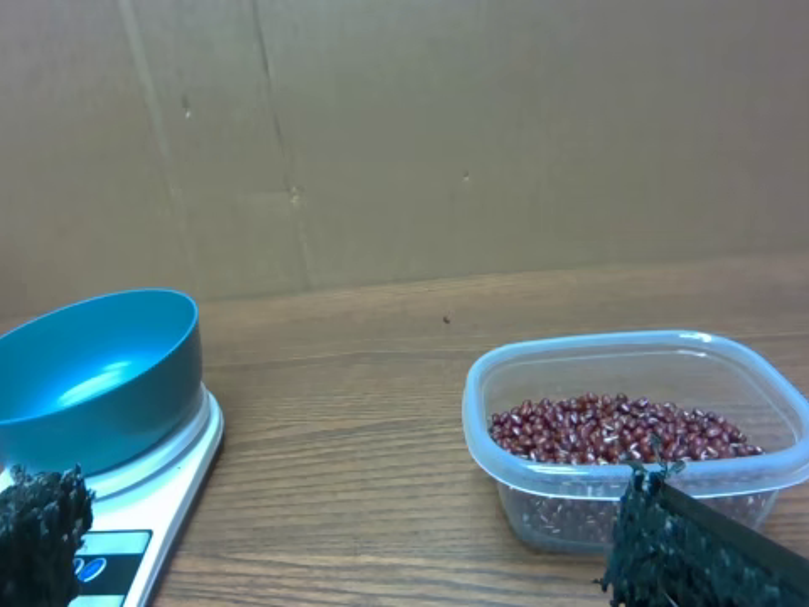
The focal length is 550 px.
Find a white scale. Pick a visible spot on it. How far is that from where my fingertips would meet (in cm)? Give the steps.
Where the fingertips would meet: at (354, 502), depth ≈ 9.5 cm
White scale: at (145, 489), depth ≈ 34.8 cm
Ahead = object depth - fingertip depth = 34.8 - 9.5 = 25.3 cm
Right of the fingertips ≈ -13.4 cm
Down from the fingertips ≈ 8.6 cm
Total distance = sqrt(ahead^2 + right^2 + down^2) = sqrt(25.3^2 + (-13.4)^2 + 8.6^2) = 29.9 cm
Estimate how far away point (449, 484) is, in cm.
34.2
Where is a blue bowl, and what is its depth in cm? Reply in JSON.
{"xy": [54, 380], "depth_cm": 42.5}
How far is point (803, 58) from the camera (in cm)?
49.4
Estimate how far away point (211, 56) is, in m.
0.562
